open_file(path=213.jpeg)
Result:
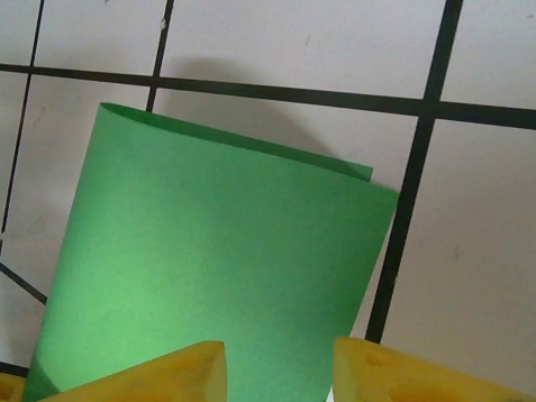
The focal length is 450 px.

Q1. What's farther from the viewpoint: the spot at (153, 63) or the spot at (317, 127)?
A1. spot at (153, 63)

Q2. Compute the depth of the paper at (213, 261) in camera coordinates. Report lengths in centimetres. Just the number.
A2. 11

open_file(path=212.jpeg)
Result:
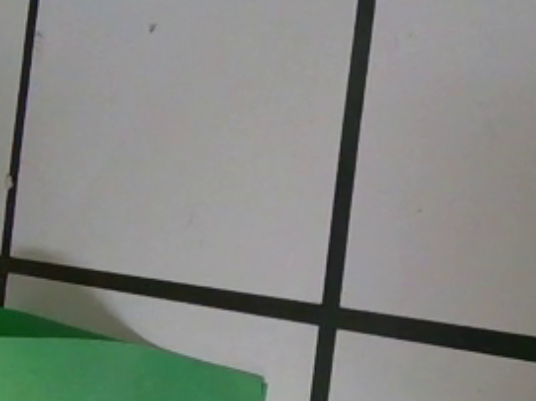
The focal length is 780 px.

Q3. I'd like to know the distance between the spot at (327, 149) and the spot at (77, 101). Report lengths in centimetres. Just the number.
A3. 7

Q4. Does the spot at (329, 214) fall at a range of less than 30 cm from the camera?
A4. Yes.

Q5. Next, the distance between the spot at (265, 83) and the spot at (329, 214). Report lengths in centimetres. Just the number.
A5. 3

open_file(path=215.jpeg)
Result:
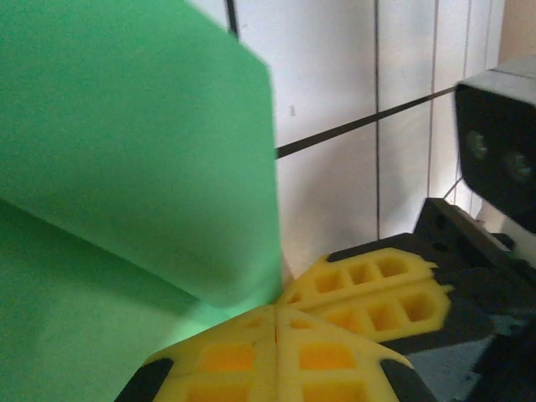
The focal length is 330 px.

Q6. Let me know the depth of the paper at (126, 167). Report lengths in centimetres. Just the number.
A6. 7

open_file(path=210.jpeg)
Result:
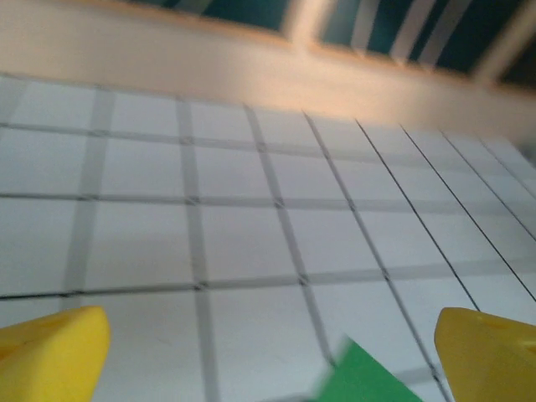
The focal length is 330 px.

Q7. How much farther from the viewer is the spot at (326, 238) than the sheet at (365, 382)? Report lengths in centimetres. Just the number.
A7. 10

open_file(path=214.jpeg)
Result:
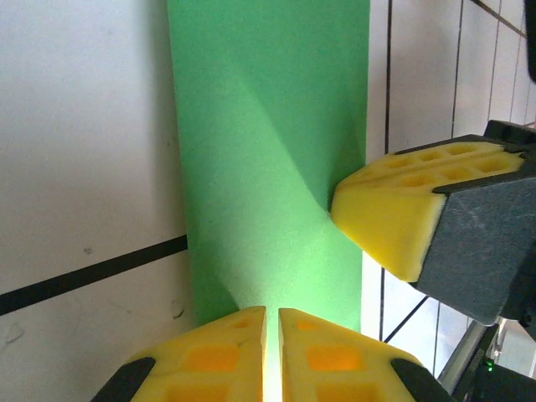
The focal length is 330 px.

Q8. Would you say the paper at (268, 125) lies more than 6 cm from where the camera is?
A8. Yes.

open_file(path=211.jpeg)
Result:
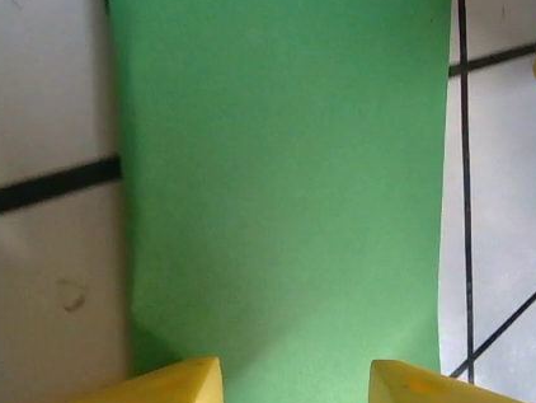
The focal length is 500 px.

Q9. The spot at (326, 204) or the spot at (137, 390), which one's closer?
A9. spot at (137, 390)

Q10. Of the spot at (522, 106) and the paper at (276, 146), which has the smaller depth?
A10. paper at (276, 146)

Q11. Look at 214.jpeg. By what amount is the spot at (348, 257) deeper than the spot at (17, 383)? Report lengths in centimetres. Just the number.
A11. 8

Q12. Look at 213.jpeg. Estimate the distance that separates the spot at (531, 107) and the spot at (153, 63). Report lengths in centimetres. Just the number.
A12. 12

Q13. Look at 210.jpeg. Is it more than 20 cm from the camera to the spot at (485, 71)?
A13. Yes.

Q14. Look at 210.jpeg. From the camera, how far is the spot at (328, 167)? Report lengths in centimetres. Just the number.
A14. 46

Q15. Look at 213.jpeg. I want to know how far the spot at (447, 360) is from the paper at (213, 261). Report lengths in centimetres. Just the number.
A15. 6

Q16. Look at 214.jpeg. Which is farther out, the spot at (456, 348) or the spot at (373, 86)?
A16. spot at (456, 348)

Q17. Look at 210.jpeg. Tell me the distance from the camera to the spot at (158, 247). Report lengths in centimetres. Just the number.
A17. 30

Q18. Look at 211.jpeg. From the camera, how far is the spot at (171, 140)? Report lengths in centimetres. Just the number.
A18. 9

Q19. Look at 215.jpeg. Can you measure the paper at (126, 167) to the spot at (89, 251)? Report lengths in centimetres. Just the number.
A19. 2

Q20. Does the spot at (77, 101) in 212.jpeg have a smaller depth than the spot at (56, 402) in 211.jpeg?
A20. No.

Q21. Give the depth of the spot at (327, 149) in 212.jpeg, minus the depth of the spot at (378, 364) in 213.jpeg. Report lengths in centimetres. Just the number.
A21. 7

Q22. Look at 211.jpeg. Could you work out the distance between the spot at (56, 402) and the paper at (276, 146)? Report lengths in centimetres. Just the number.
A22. 6

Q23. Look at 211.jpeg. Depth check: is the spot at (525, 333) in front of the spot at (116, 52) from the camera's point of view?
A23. No.

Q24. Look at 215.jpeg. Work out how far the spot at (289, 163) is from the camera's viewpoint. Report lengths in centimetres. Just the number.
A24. 13

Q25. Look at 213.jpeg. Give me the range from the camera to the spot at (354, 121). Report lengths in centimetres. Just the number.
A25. 11

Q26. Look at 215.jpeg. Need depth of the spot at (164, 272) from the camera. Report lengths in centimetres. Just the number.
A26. 9

